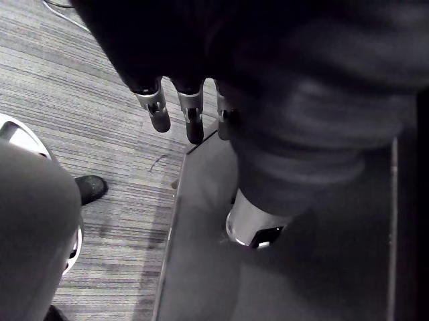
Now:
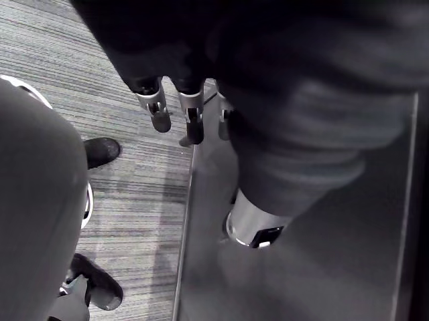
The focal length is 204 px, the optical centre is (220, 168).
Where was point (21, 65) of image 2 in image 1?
[20, 109]
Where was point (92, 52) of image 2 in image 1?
[92, 98]
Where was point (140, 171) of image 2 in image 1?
[127, 214]
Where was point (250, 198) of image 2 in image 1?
on the gripper
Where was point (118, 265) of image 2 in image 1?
out of view
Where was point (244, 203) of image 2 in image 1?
on the gripper
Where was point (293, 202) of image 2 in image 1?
on the gripper
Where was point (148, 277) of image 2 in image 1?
out of view
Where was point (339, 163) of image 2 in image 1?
on the gripper
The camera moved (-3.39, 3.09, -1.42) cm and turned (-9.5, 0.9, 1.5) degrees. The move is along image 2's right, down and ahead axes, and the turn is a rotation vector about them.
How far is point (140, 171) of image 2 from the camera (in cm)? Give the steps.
Same point in image 1: (127, 214)
Lens distortion: small
Corrected for the turn = (127, 214) rotated by (9.5, -0.9, -1.5) degrees = (126, 182)
Parallax in x = 126 - 140 = -14 px
Pixels from centre = 126 - 220 = -94 px
Depth = (focal length · move right - pixels from centre · move ahead) / parallax = (204 · (-3.39) - (-94) · (-1.42)) / (-14) = (-691.56 - 133.48) / (-14) = -825.04 / (-14) = 58.9 cm
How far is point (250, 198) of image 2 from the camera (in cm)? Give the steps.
Same point in image 1: it moves with the camera, so can't triangulate
Estimated depth ≈ 8.9 cm
